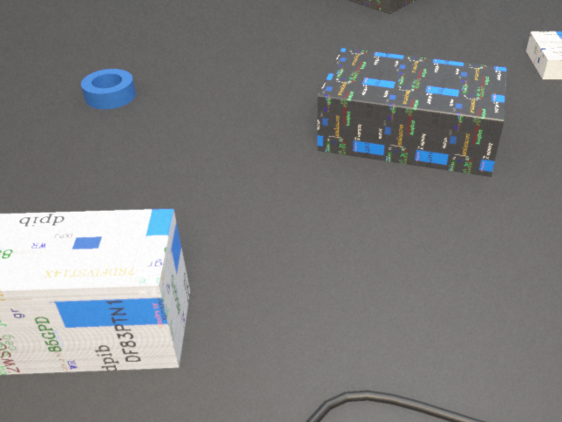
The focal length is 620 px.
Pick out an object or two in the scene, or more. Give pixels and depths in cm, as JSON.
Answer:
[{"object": "box", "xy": [61, 292], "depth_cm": 37.3}]

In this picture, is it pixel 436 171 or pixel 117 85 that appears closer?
pixel 436 171

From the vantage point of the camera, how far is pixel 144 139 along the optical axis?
0.63 metres

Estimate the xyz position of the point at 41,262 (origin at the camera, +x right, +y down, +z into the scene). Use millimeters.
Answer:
(-145, 31, 387)

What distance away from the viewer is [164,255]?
38.8 centimetres

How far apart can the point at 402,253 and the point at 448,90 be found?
171mm

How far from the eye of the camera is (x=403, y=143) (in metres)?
0.57

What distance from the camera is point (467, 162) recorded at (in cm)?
56.3

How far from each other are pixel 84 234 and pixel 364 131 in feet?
0.92

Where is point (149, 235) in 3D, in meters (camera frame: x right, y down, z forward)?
(-0.083, 0.016, 0.401)

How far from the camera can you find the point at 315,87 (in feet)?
2.29

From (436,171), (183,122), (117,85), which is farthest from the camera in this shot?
(117,85)

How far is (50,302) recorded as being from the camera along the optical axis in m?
0.38

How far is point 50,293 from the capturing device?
37.3 centimetres

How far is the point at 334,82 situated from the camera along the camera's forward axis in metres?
0.58

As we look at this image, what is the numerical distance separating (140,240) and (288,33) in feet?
1.60

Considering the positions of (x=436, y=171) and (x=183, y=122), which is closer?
(x=436, y=171)

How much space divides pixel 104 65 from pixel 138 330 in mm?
449
